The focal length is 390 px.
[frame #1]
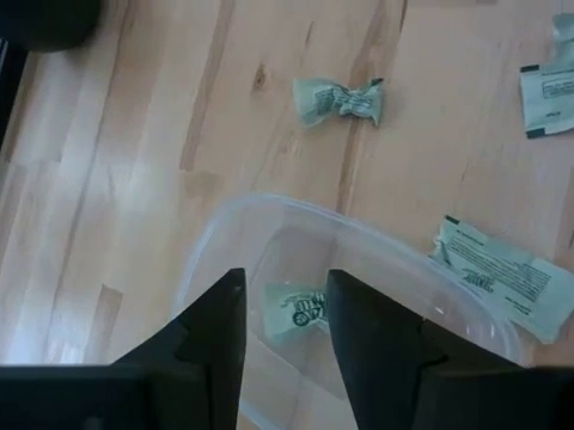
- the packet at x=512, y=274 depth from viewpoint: 18.1 cm
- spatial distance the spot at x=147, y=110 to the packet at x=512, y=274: 25.6 cm
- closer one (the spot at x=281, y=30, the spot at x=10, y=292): The spot at x=281, y=30
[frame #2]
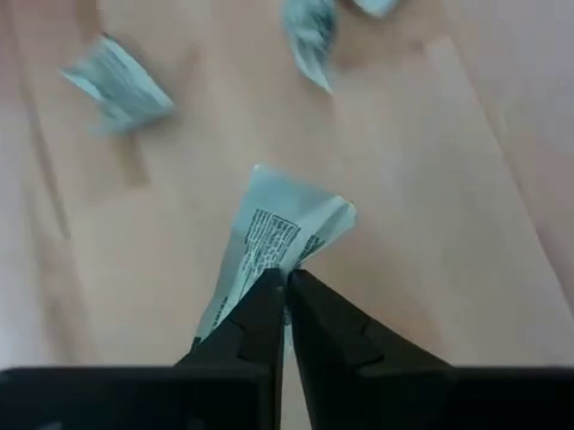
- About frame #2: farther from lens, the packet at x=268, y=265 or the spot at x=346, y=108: The spot at x=346, y=108
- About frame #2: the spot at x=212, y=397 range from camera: 3.4 cm
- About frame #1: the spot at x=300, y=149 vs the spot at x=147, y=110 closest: The spot at x=300, y=149
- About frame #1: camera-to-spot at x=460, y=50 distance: 20.9 cm
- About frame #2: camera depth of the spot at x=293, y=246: 11.1 cm
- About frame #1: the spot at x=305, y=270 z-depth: 22.0 cm
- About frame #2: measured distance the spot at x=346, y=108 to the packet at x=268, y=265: 7.5 cm
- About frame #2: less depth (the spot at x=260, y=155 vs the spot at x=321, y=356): The spot at x=321, y=356
